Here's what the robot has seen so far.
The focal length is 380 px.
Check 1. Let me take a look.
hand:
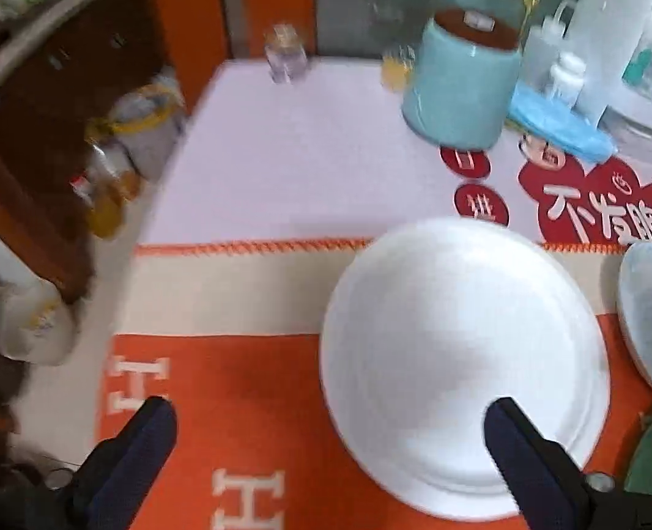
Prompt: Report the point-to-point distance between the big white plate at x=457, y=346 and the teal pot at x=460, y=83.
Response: ~23.1 centimetres

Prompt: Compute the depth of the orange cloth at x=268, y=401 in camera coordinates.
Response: ~23.4 centimetres

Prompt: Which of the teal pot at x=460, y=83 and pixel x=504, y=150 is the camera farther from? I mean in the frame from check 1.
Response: pixel x=504, y=150

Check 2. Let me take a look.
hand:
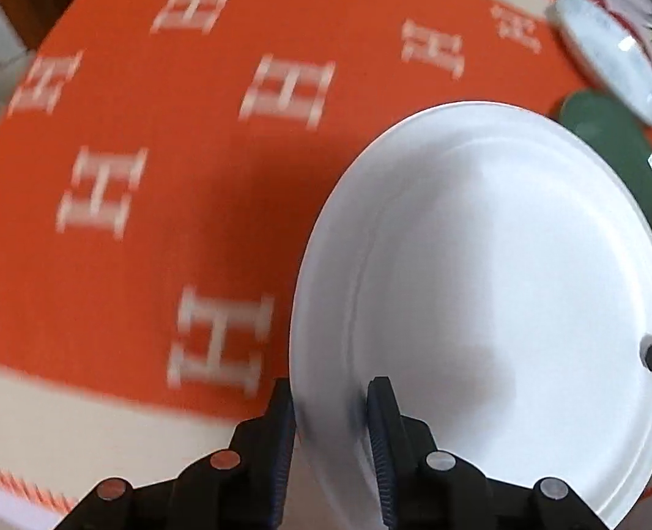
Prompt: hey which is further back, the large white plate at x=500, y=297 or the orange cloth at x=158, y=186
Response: the orange cloth

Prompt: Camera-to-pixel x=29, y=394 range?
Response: ~14.7 centimetres

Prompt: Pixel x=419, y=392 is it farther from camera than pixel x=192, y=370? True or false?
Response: false

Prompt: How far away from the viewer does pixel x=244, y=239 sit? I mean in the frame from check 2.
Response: ~18.5 centimetres

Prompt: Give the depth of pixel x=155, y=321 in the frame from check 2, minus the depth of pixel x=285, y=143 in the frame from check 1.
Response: -19.4 centimetres

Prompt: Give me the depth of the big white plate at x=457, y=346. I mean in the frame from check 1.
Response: ~25.7 centimetres

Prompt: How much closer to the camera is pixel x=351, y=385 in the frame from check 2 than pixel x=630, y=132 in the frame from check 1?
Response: 22.2 centimetres

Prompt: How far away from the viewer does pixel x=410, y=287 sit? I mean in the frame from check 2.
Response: ~14.4 centimetres

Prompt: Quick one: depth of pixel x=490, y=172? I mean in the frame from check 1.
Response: ~35.4 centimetres

